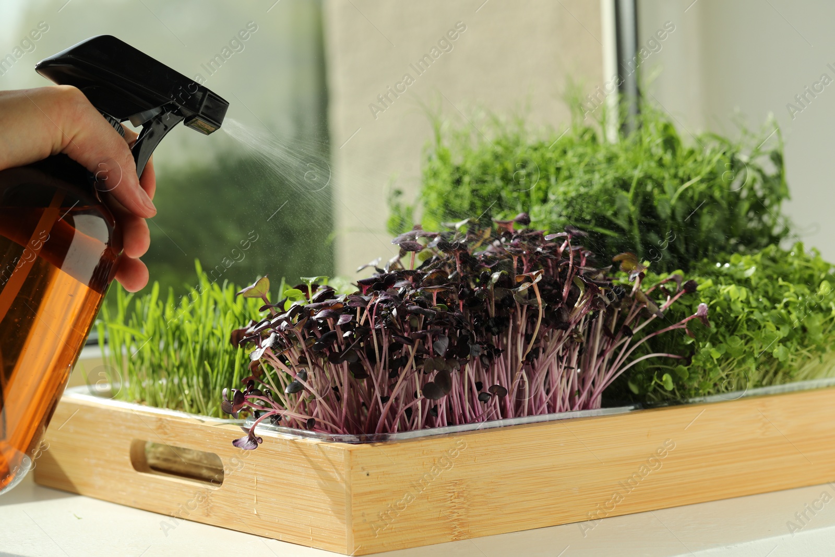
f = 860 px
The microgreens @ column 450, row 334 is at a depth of 17.7in.
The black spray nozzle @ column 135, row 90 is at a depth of 16.0in.
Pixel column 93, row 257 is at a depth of 16.3in.
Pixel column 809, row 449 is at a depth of 21.5in.
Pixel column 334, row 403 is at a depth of 18.7in.
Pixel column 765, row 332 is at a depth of 21.0in.
